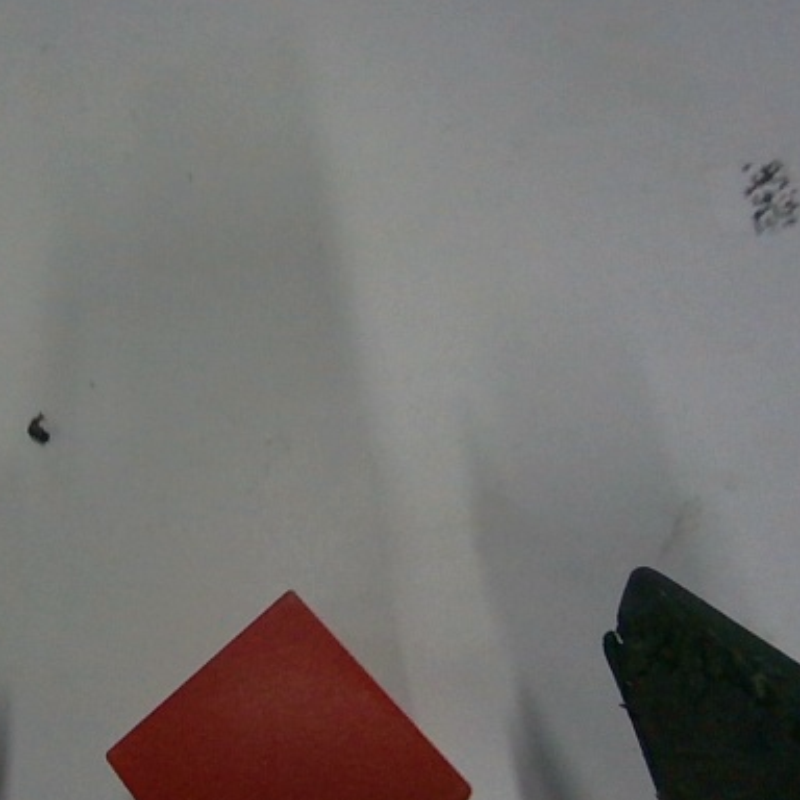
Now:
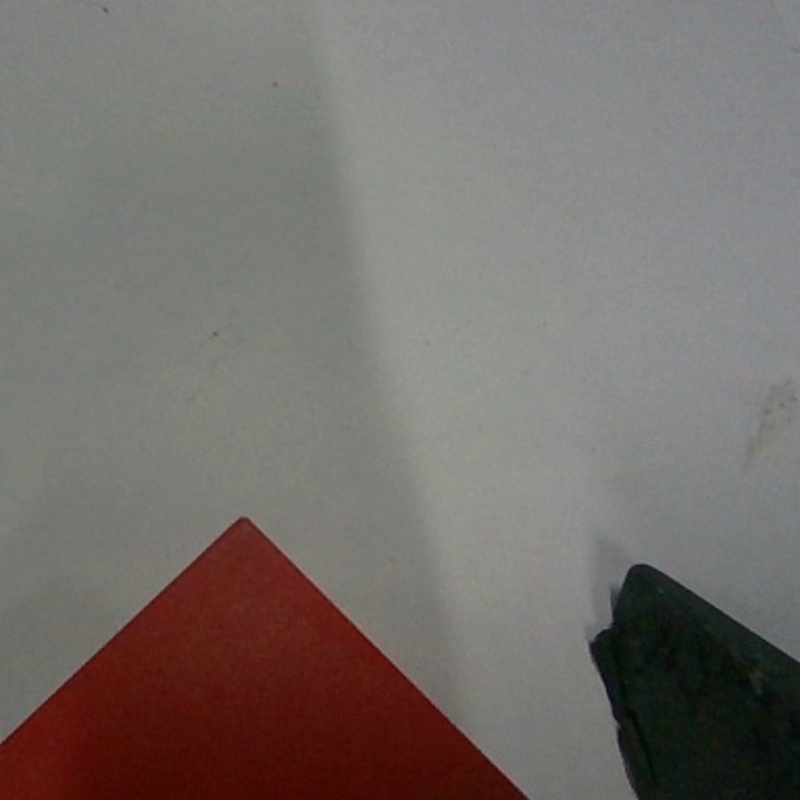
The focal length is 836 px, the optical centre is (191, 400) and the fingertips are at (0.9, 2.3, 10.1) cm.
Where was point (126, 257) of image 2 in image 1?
[201, 384]
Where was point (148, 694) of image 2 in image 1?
[224, 713]
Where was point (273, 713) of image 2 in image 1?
[306, 722]
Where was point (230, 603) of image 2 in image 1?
[279, 652]
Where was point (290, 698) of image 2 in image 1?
[319, 719]
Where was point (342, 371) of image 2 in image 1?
[361, 476]
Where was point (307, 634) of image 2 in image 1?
[331, 675]
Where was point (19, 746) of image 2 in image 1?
[142, 734]
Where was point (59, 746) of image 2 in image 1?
[167, 736]
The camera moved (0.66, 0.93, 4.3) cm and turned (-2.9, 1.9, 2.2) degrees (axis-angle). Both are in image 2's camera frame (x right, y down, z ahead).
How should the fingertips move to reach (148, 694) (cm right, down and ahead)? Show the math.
In image 1: (224, 713)
Lens distortion: small
Without the rotation = (224, 713) rotated by (2.9, -1.9, -2.2) degrees = (207, 664)
Shift in x = 207 - 148 = 59 px
Pixels from centre = 207 - 191 = 16 px
Depth = (focal length * move right - pixels from centre * move ahead) / shift = (836 * 0.66 - 16 * 4.3) / 59 = (551.76 - 68.8) / 59 = 482.96 / 59 = 8.2 cm
Right of the camera = (x - centre x) * depth / focal length = (148 - 191) * 8.2 / 836 = -0.4 cm
Down from the camera = (y - centre y) * depth / focal length = (694 - 400) * 8.2 / 836 = 2.9 cm
From the fingertips = (right, down, depth) - fingertips = (-0.4, 2.9, 8.2) - (0.9, 2.3, 10.1) = (-1.3, 0.6, -1.9) cm
Between the fingers? yes
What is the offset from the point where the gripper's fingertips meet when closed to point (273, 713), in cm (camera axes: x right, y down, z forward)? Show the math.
In image 1: (306, 722)
Lens distortion: small
Without the rotation = (306, 722) rotated by (2.9, -1.9, -2.2) degrees = (287, 669)
Shift in y = 669 - 713 = -44 px
Pixels from centre = 669 - 400 = 269 px
Depth = (focal length * move down - pixels from centre * move ahead) / shift = (836 * 0.93 - 269 * 4.3) / (-44) = (777.48 - 1156.7) / (-44) = -379.22 / (-44) = 8.6 cm
Right of the camera = (x - centre x) * depth / focal length = (273 - 191) * 8.6 / 836 = 0.8 cm
Down from the camera = (y - centre y) * depth / focal length = (713 - 400) * 8.6 / 836 = 3.2 cm
From the fingertips = (right, down, depth) - fingertips = (0.8, 3.2, 8.6) - (0.9, 2.3, 10.1) = (-0.1, 0.9, -1.5) cm
Between the fingers? yes
